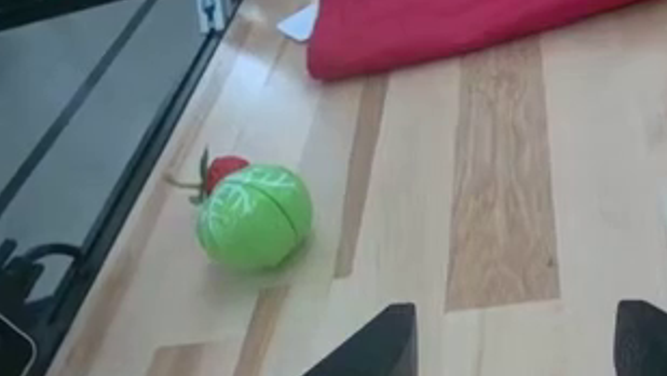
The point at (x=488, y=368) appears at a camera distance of 24.5 cm.
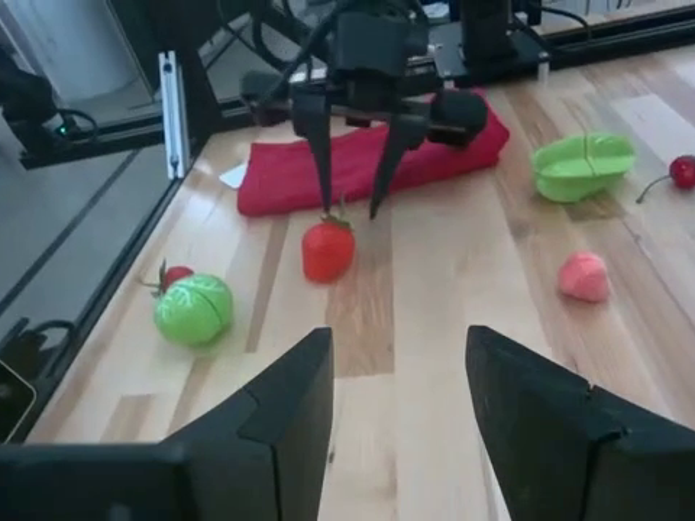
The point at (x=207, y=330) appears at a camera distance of 30.4 cm.
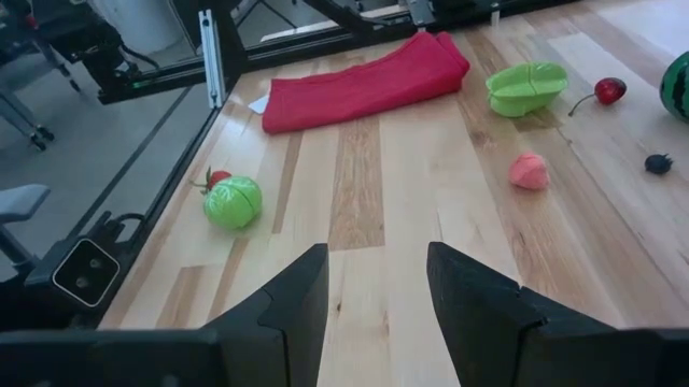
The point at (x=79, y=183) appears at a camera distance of 214.1 cm.
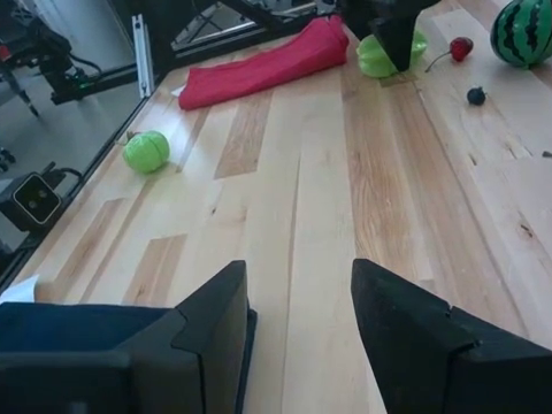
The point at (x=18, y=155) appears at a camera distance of 290.1 cm.
